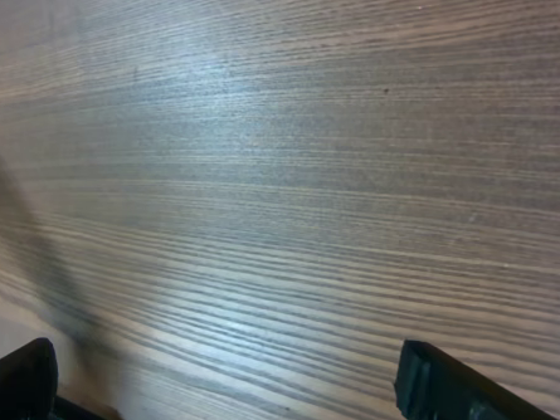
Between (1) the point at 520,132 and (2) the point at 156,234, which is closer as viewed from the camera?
(1) the point at 520,132

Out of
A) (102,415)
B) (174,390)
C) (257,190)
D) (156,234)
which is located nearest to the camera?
(257,190)

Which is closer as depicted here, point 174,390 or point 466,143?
point 466,143

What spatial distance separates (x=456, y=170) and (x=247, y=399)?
0.24 meters

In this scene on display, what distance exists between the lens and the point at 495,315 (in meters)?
0.24

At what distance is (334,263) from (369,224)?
3.7cm

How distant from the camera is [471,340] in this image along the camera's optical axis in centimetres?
25.2

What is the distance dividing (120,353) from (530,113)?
15.45 inches

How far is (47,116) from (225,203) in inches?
8.75

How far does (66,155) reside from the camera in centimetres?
38.1

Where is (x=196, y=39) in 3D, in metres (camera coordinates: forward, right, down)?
(0.293, -0.061, -0.125)

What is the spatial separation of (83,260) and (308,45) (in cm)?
30.2

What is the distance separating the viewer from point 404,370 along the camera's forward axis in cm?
9.8

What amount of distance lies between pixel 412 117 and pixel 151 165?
0.20m

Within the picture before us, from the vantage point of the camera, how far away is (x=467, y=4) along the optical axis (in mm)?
222

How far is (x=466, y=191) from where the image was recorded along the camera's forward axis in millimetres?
238

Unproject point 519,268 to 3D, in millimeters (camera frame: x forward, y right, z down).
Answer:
(235, 128, 32)

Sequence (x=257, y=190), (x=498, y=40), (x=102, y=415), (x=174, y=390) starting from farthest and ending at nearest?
(x=102, y=415)
(x=174, y=390)
(x=257, y=190)
(x=498, y=40)

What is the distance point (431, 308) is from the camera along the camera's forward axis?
0.26 metres

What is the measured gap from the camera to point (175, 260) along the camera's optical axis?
13.46 inches

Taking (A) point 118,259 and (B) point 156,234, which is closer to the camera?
(B) point 156,234

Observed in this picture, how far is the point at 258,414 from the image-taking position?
334 millimetres

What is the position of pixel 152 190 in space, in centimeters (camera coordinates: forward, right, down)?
(33.9, -10.9, -1.7)
